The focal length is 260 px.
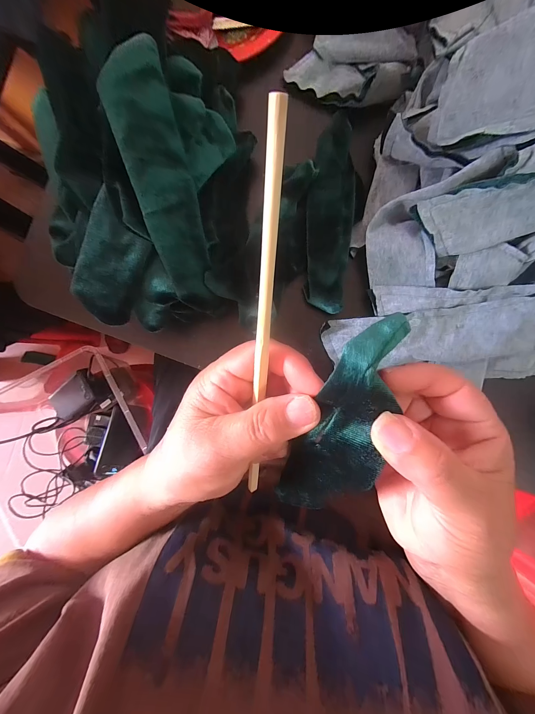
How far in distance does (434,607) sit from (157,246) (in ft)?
1.005

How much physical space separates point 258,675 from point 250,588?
37 millimetres

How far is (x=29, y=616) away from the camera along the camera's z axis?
0.573 ft

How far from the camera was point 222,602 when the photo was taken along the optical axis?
0.543 ft

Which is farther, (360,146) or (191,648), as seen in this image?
(360,146)

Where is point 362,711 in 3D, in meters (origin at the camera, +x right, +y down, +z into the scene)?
(0.050, 0.188, 0.139)

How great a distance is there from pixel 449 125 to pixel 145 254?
0.235 meters

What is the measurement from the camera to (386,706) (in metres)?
0.140

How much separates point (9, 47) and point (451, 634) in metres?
0.609

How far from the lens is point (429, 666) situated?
15.1 centimetres

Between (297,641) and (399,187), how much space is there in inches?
13.81

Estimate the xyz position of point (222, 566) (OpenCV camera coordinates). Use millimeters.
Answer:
(-31, 144, 180)

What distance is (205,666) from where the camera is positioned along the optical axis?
14.4 cm

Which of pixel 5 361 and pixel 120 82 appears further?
pixel 5 361

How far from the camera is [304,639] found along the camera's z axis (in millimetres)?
162

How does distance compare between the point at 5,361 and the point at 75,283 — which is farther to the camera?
the point at 5,361

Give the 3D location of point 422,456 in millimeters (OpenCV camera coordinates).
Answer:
(68, 43, 114)

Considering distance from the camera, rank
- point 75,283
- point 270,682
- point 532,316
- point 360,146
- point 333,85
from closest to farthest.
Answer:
point 270,682
point 75,283
point 532,316
point 333,85
point 360,146

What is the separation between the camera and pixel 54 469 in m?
0.628

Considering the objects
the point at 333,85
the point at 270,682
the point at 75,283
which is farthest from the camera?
the point at 333,85

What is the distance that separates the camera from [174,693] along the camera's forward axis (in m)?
0.135

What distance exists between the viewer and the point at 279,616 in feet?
0.551
